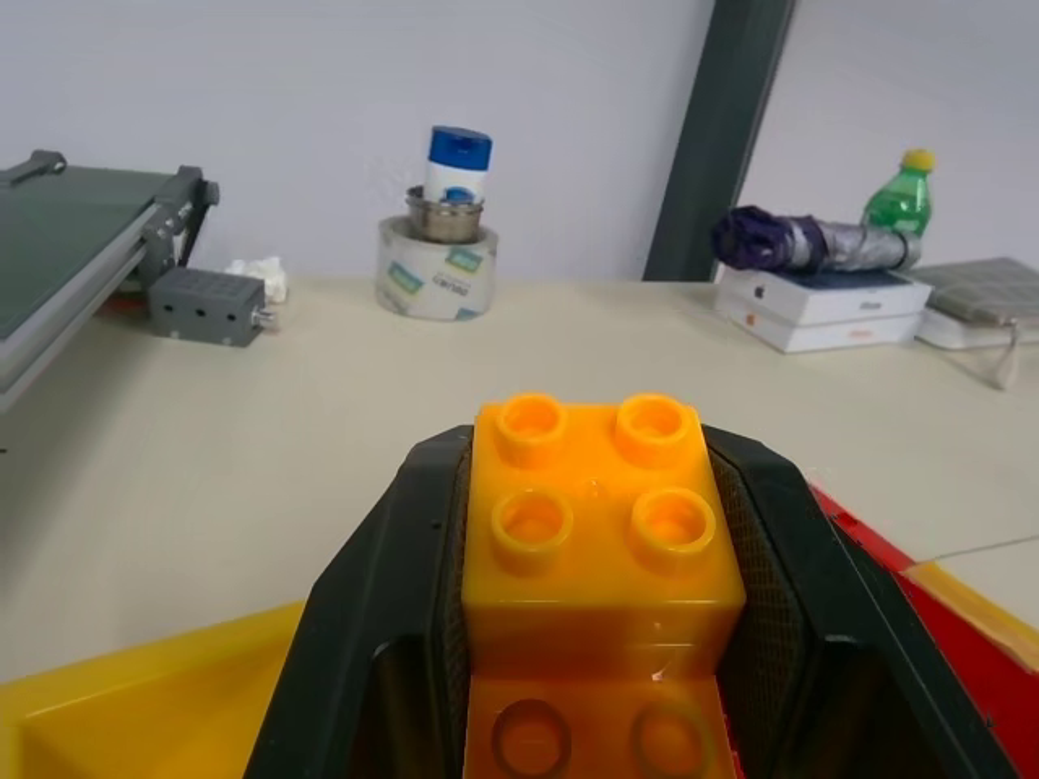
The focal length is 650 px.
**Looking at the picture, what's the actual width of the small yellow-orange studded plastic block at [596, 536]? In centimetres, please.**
about 3.0 centimeters

